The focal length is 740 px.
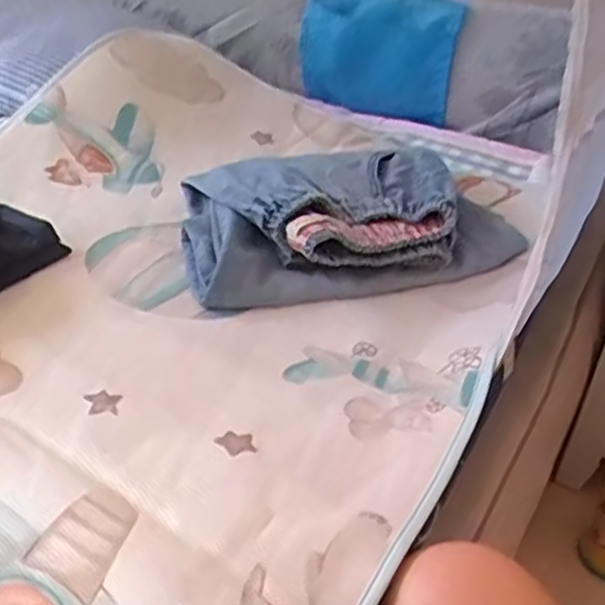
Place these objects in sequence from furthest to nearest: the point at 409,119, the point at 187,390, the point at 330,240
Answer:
the point at 409,119
the point at 330,240
the point at 187,390

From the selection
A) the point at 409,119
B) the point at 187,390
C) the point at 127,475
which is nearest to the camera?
the point at 127,475

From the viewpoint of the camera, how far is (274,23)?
1035 mm

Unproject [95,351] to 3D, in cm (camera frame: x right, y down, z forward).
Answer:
(-16.7, 3.9, 59.6)

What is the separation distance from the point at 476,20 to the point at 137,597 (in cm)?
74.1

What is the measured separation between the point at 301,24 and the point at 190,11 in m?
0.20

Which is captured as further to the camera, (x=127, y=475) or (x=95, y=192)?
(x=95, y=192)

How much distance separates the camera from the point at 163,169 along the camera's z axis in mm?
856

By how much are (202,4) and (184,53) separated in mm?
162

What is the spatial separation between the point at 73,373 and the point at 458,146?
588 millimetres

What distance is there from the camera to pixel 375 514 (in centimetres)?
48.8

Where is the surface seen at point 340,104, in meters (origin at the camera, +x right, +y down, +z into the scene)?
(0.054, -0.283, 1.067)

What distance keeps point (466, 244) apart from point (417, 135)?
307 mm

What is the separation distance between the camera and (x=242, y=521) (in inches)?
18.96

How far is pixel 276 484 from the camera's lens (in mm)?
504

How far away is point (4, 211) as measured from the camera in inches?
28.74

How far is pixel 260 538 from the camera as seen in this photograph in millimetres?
473

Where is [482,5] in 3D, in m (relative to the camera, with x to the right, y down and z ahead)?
(0.204, -0.337, 0.848)

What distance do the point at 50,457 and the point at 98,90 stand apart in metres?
0.54

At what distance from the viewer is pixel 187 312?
646mm

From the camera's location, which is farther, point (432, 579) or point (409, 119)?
point (409, 119)

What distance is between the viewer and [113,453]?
51.4 cm

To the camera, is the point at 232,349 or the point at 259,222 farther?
the point at 259,222
